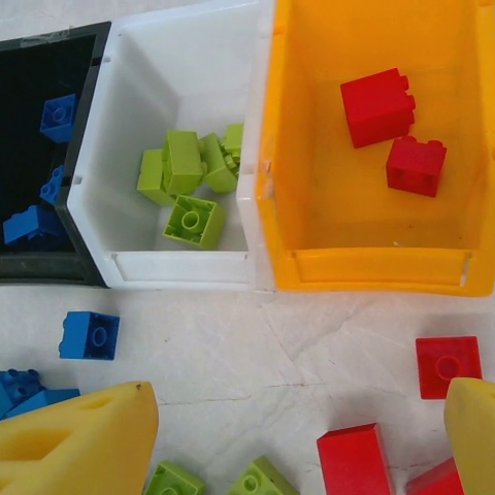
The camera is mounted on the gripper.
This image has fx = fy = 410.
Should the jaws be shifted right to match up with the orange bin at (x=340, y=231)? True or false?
True.
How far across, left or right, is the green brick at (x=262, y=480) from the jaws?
Just about 1.9 centimeters left.
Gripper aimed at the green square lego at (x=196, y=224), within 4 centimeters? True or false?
False.
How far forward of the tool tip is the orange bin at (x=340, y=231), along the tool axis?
Around 18.2 centimeters to go.
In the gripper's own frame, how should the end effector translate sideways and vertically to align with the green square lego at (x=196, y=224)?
The gripper should go 6.9 centimeters left and 3.5 centimeters down.
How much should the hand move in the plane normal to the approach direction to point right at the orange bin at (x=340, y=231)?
The in-plane displacement from the gripper axis to the orange bin at (x=340, y=231) amounts to 3.0 centimeters right and 3.7 centimeters down.
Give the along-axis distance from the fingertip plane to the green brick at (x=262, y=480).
Close to 7.8 centimeters.
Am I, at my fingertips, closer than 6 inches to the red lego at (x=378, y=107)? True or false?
False.
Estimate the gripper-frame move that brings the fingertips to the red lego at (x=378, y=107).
The fingertips will meet the red lego at (x=378, y=107) after a gripper-frame move of 5.2 centimeters right, 4.0 centimeters up and 20.2 centimeters forward.
